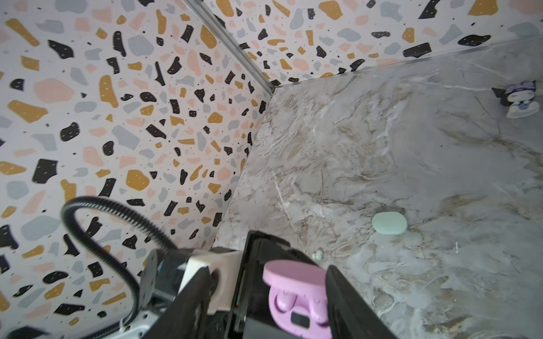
Forward distance along the gripper's axis, fingertips to the pink earbud seen at (285, 300), in cm? Number only.
3.3
sideways + vertical offset from gripper axis to the pink earbud seen at (285, 300)
I need it in cm.
right by 1.6 and down by 7.7
